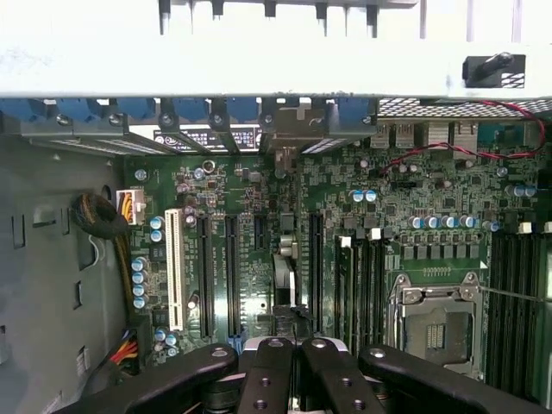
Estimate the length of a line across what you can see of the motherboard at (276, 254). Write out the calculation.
True span ≈ 31.7 cm
Edges: (131, 245), (544, 273)
Span in pixels = √((544 − 131)² + (273 − 245)²) = 414 px
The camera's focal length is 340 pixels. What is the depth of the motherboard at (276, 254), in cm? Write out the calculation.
Depth = focal length × true span ÷ span in pixels = 340 × 31.7 ÷ 414 = 26.0 cm
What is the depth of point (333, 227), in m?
0.253
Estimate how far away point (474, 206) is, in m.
0.258
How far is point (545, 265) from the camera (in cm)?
26.3
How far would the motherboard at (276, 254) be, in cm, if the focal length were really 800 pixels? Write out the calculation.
Depth = focal length × true span ÷ span in pixels = 800 × 31.7 ÷ 414 = 61.3 cm
